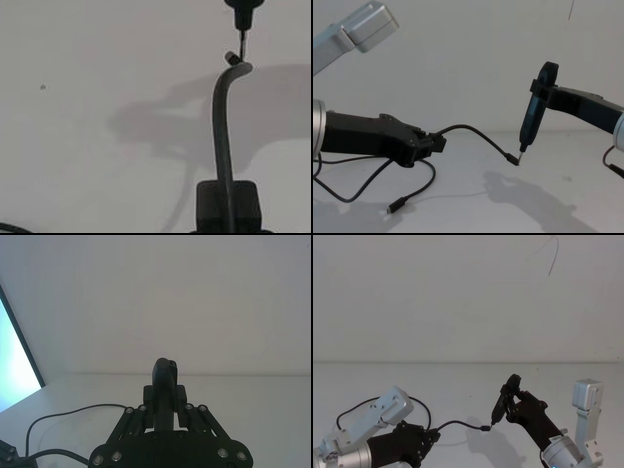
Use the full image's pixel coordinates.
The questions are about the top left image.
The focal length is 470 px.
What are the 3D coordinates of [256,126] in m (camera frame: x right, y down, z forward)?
(0.075, 0.008, 0.345)

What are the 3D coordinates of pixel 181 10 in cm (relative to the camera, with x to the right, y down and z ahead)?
(2.7, -10.3, 47.1)

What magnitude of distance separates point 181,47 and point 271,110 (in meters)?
0.12

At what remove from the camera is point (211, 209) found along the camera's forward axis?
15.3 centimetres

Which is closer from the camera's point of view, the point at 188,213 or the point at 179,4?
the point at 188,213

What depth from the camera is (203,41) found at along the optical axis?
0.43m

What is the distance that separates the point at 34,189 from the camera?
0.35 m

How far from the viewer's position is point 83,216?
0.33m

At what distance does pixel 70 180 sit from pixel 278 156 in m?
0.15

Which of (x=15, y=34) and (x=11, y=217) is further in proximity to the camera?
(x=15, y=34)

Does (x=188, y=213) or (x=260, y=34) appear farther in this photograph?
(x=260, y=34)

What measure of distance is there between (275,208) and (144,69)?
7.16 inches

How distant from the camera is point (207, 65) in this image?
40.6 centimetres

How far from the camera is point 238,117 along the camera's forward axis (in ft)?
1.17

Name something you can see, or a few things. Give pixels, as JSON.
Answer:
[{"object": "cable", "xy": [222, 122]}]

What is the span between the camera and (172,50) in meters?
0.43

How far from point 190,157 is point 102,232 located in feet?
0.27

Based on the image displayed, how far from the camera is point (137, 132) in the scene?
0.37 metres
